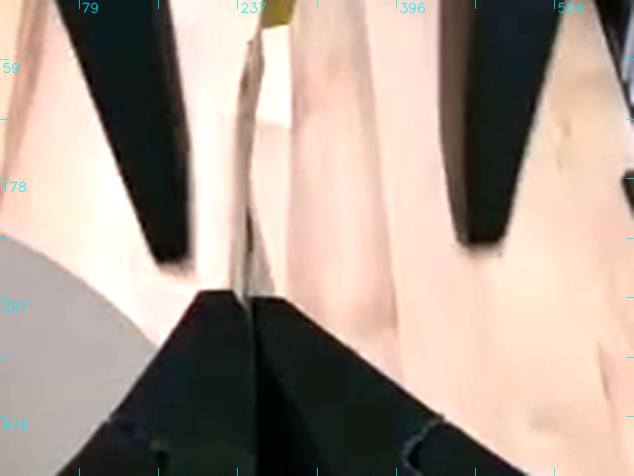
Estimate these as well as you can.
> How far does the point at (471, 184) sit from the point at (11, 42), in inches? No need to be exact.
17 inches
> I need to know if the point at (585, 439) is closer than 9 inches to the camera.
No
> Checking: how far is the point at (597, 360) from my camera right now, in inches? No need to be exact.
19 inches
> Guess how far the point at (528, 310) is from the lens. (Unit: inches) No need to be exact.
20 inches
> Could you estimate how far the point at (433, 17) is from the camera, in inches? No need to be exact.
24 inches
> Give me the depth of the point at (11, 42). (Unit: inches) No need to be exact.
20 inches
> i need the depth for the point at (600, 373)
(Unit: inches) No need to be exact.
19 inches
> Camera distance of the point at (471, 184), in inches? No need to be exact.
5 inches
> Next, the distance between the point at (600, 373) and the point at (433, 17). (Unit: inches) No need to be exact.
9 inches
